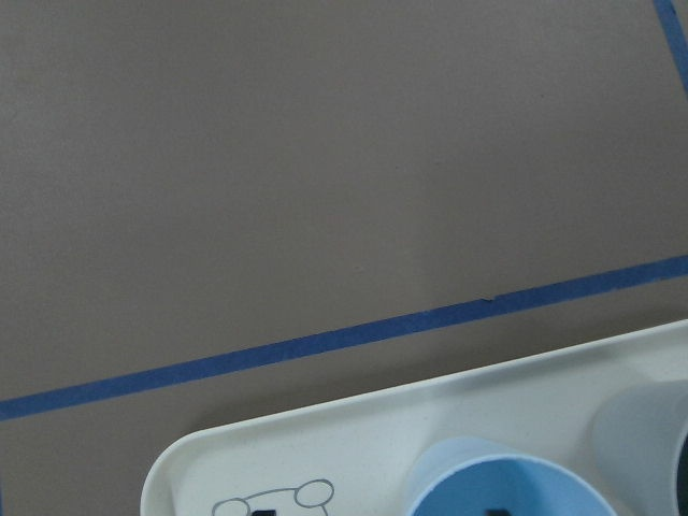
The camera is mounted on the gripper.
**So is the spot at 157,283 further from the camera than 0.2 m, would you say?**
yes

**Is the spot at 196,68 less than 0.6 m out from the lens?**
yes

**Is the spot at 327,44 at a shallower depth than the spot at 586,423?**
no

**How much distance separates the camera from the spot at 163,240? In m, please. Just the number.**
0.267

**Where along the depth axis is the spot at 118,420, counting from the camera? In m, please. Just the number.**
0.253

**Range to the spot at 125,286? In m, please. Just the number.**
0.264

